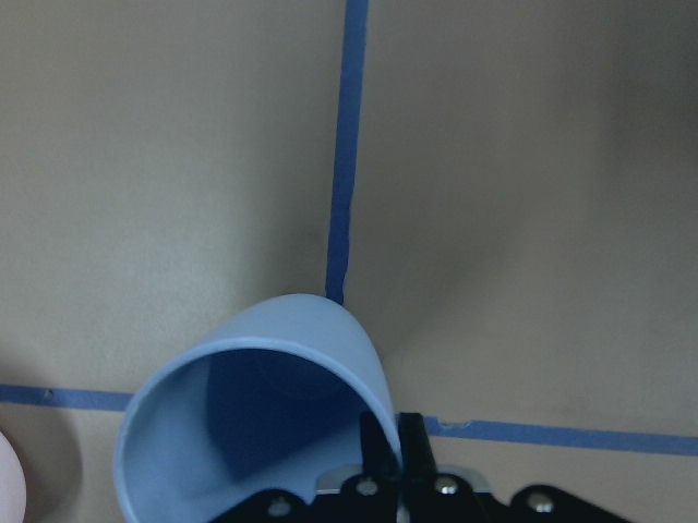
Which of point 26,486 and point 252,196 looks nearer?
point 252,196

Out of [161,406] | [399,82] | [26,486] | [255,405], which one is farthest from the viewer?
[26,486]

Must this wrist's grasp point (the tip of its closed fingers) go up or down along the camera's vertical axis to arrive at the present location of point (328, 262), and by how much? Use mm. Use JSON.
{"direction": "up", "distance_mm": 58}

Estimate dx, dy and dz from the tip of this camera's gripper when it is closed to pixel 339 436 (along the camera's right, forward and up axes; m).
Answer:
(-0.017, 0.042, -0.012)

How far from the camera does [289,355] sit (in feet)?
0.77

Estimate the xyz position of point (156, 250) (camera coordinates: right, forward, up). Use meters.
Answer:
(-0.098, 0.253, 0.007)

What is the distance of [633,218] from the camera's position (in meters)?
0.25

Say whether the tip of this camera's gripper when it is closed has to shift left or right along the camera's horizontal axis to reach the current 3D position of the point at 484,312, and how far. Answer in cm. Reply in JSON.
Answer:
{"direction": "right", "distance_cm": 5.4}

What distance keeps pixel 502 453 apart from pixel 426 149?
161 millimetres

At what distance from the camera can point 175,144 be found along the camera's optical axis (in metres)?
0.25

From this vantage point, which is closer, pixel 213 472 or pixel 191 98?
pixel 213 472

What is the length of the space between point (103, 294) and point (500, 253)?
201mm

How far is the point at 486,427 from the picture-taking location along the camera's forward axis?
0.26 meters

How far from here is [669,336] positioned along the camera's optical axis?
253mm

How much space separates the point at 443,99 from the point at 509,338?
12.2 centimetres

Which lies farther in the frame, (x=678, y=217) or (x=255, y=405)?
(x=678, y=217)

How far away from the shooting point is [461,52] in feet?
0.78

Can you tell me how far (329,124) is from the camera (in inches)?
9.60

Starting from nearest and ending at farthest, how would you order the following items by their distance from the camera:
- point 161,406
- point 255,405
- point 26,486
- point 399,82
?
point 161,406
point 255,405
point 399,82
point 26,486

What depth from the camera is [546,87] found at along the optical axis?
0.24 meters

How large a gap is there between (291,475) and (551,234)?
0.537ft

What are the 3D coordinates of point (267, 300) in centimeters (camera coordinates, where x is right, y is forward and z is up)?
(-3.8, 23.1, -1.7)

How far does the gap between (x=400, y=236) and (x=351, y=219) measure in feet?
0.08

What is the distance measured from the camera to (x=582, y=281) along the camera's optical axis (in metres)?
0.25

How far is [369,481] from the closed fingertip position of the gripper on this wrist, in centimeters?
4.6

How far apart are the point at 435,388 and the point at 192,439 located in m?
0.13

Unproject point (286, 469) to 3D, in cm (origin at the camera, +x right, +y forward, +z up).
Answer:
(-2.4, 18.6, -7.6)
